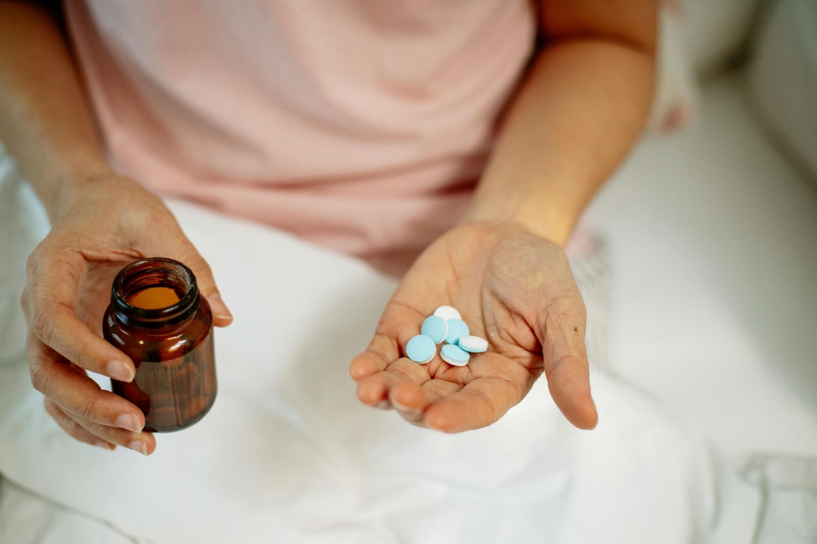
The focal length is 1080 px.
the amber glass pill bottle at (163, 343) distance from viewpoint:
45.5 cm
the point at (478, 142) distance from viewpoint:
64.4 cm
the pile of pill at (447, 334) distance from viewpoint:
48.7 cm
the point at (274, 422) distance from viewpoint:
52.4 cm
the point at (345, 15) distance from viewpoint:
57.0 cm
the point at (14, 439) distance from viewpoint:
51.9 cm
